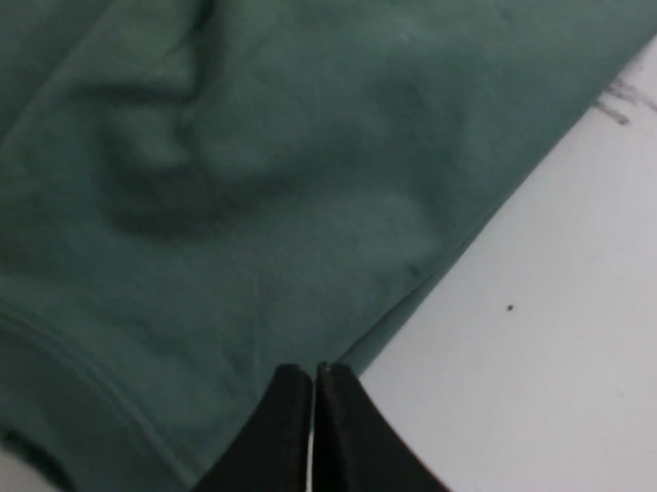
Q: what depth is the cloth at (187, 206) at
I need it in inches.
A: About 7.9 inches.
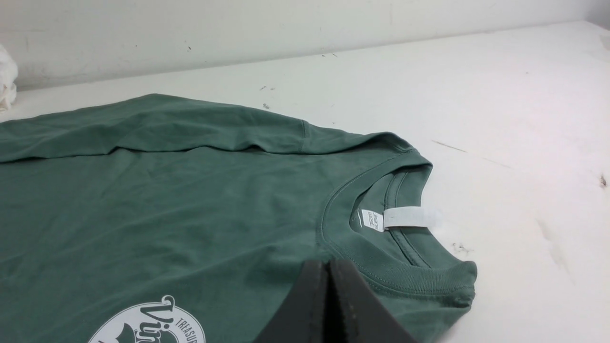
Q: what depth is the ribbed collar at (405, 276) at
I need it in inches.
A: About 11.7 inches.
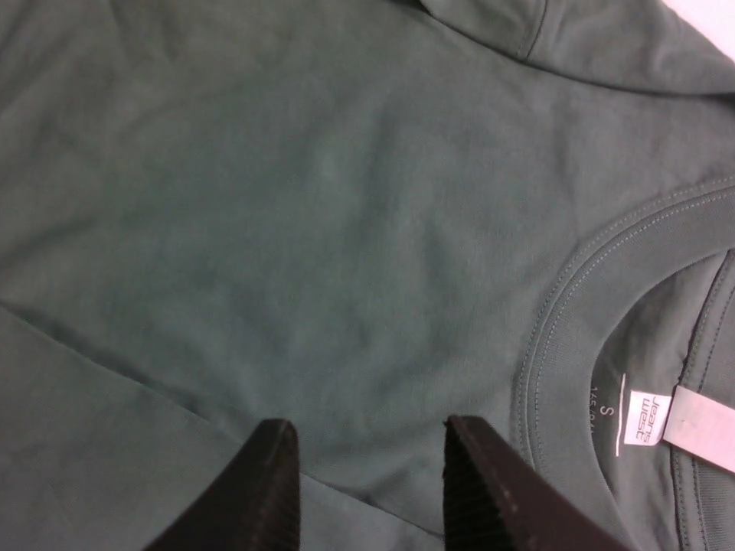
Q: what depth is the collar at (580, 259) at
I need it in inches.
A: About 10.7 inches.
